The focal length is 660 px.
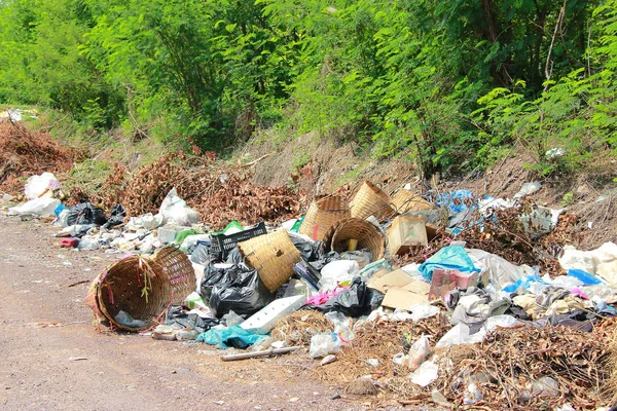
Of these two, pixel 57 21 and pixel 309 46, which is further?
pixel 57 21

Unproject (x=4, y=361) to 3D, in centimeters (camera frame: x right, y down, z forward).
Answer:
(-223, 114, 487)

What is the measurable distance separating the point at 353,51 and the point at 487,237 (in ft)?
15.2

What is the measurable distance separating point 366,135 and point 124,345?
618cm

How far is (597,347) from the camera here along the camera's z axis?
427cm

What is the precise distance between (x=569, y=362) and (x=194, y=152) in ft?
30.1

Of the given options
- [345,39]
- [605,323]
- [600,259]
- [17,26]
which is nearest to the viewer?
[605,323]

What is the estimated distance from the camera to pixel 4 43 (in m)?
22.8

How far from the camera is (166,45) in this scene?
12820 millimetres

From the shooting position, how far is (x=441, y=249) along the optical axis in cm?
639

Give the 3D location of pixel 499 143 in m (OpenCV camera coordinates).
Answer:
(2.46, -0.80, 8.56)

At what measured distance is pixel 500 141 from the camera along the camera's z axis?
8.46m

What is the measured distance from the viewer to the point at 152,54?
13008 mm

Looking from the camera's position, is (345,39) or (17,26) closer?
(345,39)

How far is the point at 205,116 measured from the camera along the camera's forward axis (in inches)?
529

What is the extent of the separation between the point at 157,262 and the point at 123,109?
1212 cm

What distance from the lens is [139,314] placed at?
6332 millimetres

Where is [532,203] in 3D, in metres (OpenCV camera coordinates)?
(2.37, -0.02, 7.03)

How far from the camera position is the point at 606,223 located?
6.77 meters

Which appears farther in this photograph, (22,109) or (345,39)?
(22,109)

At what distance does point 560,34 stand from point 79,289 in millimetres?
6682

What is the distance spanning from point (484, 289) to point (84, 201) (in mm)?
8493

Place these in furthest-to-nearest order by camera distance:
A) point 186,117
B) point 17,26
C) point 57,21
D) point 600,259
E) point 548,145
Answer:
1. point 17,26
2. point 57,21
3. point 186,117
4. point 548,145
5. point 600,259
